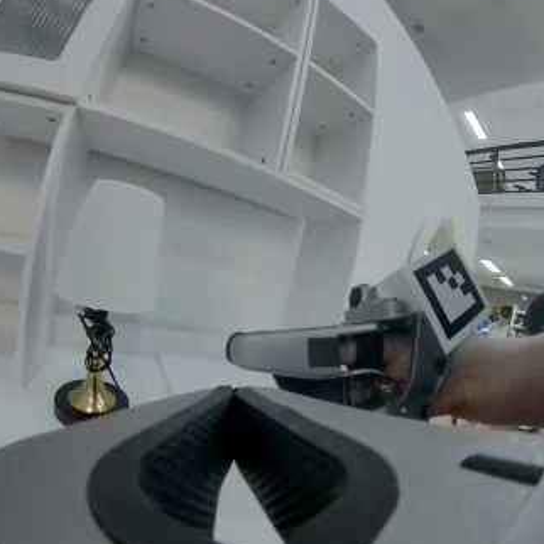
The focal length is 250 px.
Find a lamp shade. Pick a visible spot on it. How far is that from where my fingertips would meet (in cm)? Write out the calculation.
Where the fingertips would meet: pixel (253, 387), depth: about 11.0 cm
Lamp shade: pixel (108, 269), depth: about 31.6 cm
Ahead = object depth - fingertip depth = 31.6 - 11.0 = 20.6 cm
Right of the fingertips: about -17.5 cm
Down from the fingertips: about -5.4 cm
Straight-line distance = sqrt(ahead^2 + right^2 + down^2) = sqrt(20.6^2 + (-17.5)^2 + (-5.4)^2) = 27.6 cm
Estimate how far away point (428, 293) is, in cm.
14.7
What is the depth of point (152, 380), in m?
0.54
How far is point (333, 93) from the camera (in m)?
0.59
